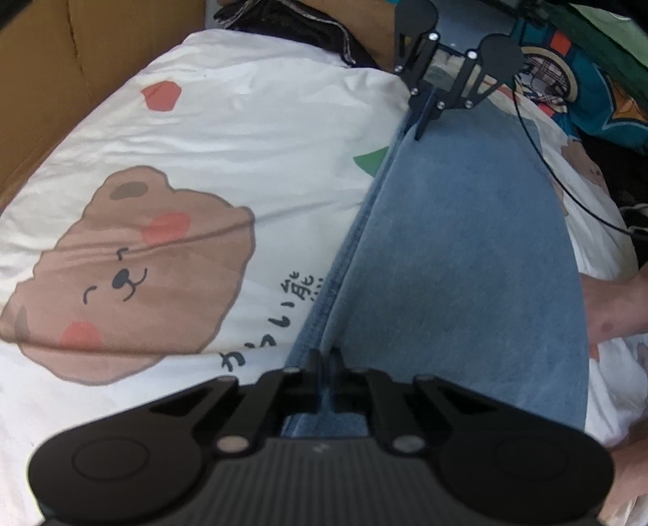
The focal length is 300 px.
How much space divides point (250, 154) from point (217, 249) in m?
0.104

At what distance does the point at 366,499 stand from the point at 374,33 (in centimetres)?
42.7

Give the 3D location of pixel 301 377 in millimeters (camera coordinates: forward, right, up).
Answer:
(105, -7, -34)

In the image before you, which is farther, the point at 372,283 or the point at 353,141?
the point at 353,141

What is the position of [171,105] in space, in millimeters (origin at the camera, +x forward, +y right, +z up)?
(267, -169, 199)

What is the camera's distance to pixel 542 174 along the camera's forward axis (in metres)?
0.302

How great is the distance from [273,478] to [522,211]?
322mm

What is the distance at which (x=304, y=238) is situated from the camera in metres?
0.215

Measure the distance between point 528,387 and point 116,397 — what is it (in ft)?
0.953

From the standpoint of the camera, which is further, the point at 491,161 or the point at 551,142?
the point at 551,142

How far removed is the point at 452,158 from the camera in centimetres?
26.5

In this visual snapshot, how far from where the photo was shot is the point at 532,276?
0.227 m

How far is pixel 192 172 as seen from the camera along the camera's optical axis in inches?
9.12

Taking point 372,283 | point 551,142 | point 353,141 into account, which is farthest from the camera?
point 551,142

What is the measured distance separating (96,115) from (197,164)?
202mm

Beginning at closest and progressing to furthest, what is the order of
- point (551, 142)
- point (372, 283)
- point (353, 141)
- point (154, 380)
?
point (154, 380), point (372, 283), point (353, 141), point (551, 142)

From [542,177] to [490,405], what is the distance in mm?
371

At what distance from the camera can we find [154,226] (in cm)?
20.0

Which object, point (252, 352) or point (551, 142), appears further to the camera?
point (551, 142)

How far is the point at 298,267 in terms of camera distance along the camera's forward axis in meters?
0.205

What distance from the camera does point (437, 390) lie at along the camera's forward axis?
0.085 m

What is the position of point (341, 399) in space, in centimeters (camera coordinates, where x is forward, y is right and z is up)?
(10.2, 0.7, -4.2)

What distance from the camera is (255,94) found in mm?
285
